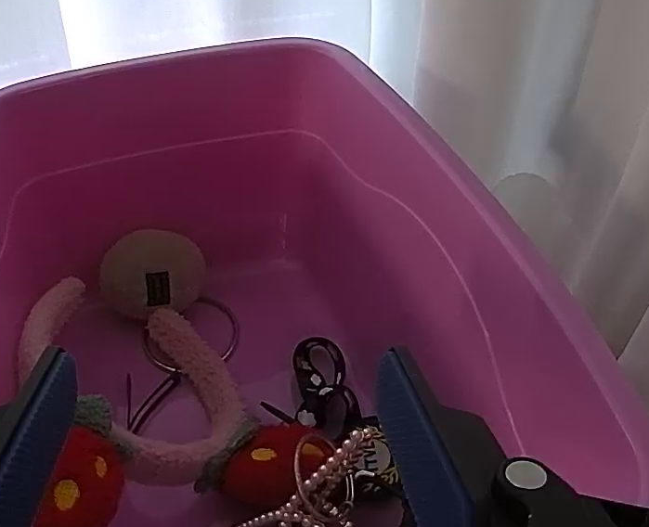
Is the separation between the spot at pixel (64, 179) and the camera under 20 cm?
No

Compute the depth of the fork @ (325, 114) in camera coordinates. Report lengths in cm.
I can't spot any fork.

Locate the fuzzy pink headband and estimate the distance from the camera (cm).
(197, 383), 38.0 cm

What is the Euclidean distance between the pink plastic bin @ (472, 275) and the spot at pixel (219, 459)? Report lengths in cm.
Roughly 16.6 cm.

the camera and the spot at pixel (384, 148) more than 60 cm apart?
No

